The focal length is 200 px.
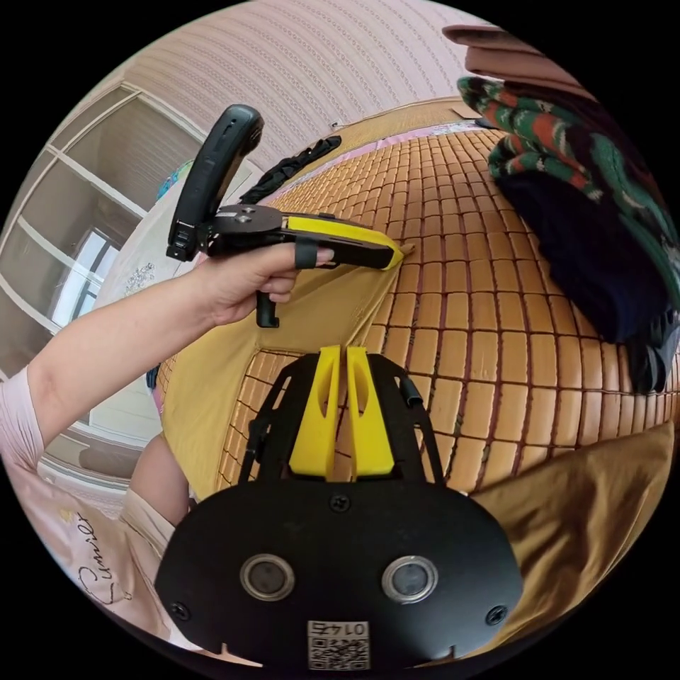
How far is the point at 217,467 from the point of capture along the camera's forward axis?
0.252 meters

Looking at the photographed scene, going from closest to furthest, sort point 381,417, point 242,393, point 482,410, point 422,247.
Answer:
point 381,417 < point 482,410 < point 422,247 < point 242,393

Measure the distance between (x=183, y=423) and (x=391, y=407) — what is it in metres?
0.514

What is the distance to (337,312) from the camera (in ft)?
0.726

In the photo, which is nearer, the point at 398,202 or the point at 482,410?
the point at 482,410

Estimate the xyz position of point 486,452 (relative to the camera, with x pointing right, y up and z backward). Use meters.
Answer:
(0.101, -0.072, -0.104)

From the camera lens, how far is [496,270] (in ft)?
0.470

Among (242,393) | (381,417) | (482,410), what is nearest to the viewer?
(381,417)

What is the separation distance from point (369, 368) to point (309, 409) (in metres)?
0.038

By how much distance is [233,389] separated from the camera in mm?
287

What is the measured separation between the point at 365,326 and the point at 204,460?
0.362 meters

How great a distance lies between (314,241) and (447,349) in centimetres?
13.3

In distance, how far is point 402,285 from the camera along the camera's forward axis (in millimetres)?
193

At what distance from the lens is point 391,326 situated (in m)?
0.184

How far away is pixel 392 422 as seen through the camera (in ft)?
0.238

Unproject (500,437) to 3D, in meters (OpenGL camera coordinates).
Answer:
(0.111, -0.062, -0.103)

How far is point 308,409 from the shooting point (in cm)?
7.9

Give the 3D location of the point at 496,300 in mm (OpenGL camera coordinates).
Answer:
(133, 39, -137)

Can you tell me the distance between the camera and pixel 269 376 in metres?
0.252

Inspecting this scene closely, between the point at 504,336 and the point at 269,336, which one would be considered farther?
the point at 269,336

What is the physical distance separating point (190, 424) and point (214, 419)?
0.125m

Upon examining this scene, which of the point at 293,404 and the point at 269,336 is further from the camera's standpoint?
the point at 269,336

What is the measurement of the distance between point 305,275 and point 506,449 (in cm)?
29.4
